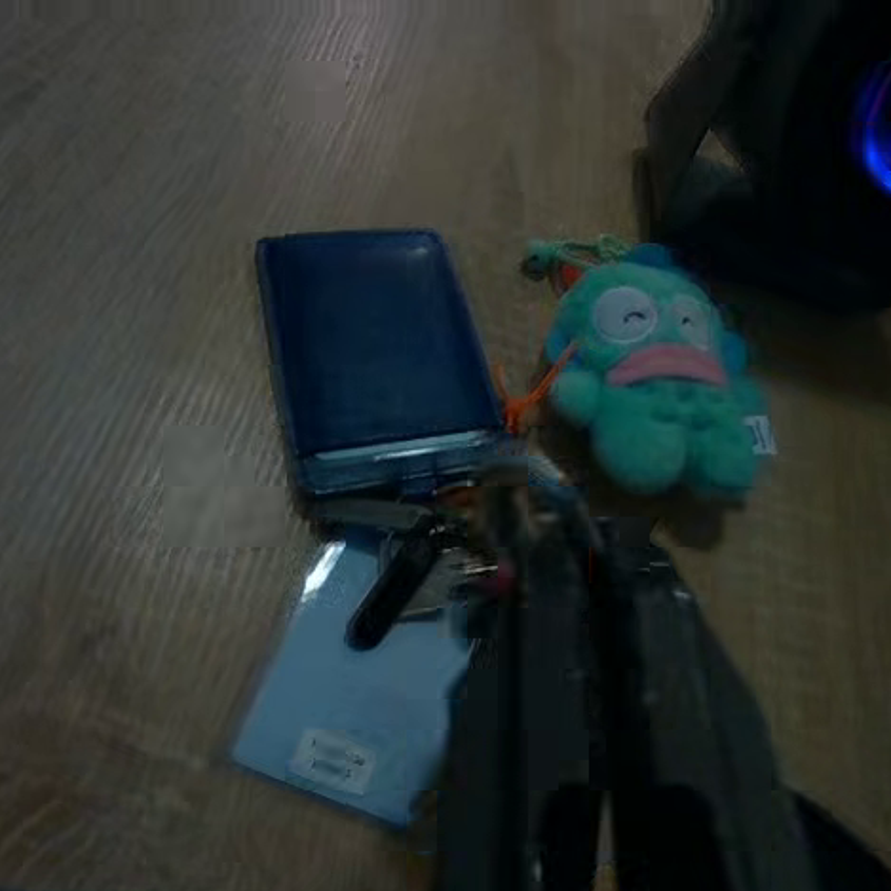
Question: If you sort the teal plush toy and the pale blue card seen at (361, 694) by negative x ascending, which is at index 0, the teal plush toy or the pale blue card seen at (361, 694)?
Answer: The teal plush toy.

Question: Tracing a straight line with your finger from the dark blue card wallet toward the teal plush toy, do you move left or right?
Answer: Right.

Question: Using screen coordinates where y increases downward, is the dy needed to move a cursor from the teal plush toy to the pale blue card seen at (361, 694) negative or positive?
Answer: Positive.

